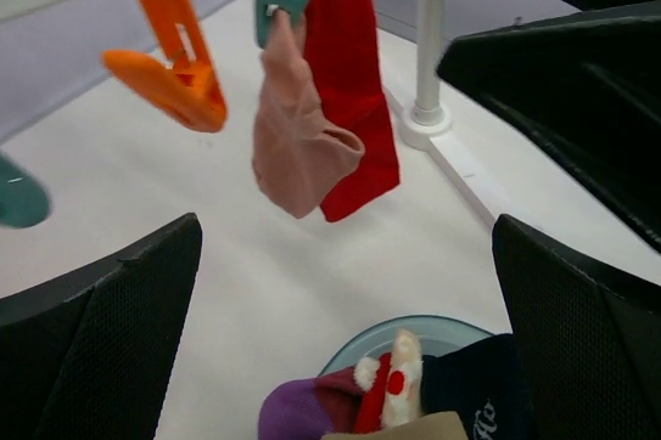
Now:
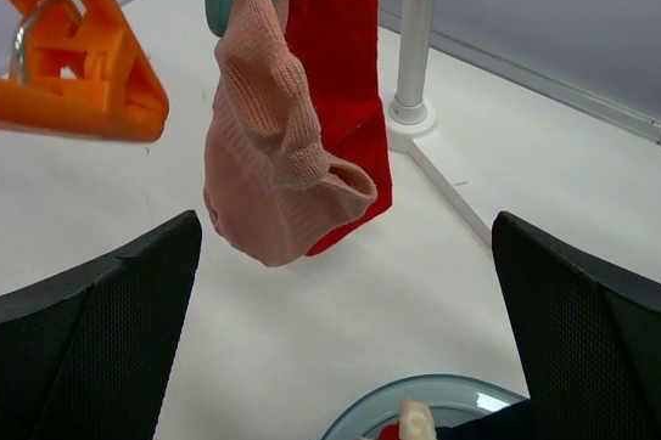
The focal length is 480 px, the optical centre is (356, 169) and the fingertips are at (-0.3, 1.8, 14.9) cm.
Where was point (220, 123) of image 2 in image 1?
[263, 107]
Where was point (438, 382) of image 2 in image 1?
[429, 321]
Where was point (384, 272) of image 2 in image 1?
[396, 242]
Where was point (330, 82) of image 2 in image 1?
[342, 79]
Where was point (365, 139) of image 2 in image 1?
[374, 126]
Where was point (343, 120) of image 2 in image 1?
[356, 110]
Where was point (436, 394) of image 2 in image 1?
[426, 329]
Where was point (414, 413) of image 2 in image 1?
[404, 338]
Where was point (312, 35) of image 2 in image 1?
[324, 47]
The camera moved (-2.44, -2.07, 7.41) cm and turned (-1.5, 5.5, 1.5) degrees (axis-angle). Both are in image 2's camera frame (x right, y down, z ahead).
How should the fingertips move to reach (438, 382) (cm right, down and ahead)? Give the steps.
Same point in image 1: (429, 321)
Lens distortion: small
With the camera's turn undone = (429, 321) rotated by (1.5, -5.5, -1.5) degrees = (386, 304)
Shift in y = 304 - 382 = -78 px
Pixels from centre = 304 - 169 = 135 px
Depth = (focal length × move down - pixels from centre × move ahead) / shift = (480 × (-2.07) - 135 × 7.41) / (-78) = (-993.6 - 1000.35) / (-78) = -1993.95 / (-78) = 25.6 cm
Right of the camera = (x - centre x) × depth / focal length = (438 - 356) × 25.6 / 480 = 4.4 cm
Down from the camera = (y - centre y) × depth / focal length = (382 - 169) × 25.6 / 480 = 11.4 cm
Offset = (right, down, depth) - fingertips = (4.4, 11.4, 25.6) - (-0.3, 1.8, 14.9) = (4.7, 9.6, 10.7) cm
Would closing now pinch that exact spot? no
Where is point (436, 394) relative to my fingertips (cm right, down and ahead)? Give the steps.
Same point in image 1: (426, 329)
Lens distortion: small
With the camera's turn undone = (426, 329) rotated by (1.5, -5.5, -1.5) degrees = (383, 312)
Shift in y = 312 - 394 = -82 px
Pixels from centre = 312 - 169 = 143 px
Depth = (focal length × move down - pixels from centre × move ahead) / shift = (480 × (-2.07) - 143 × 7.41) / (-82) = (-993.6 - 1059.63) / (-82) = -2053.23 / (-82) = 25.0 cm
Right of the camera ≈ 4.2 cm
Down from the camera ≈ 11.9 cm
Offset = (right, down, depth) - fingertips = (4.2, 11.9, 25.0) - (-0.3, 1.8, 14.9) = (4.5, 10.1, 10.1) cm
Would closing now pinch that exact spot? no
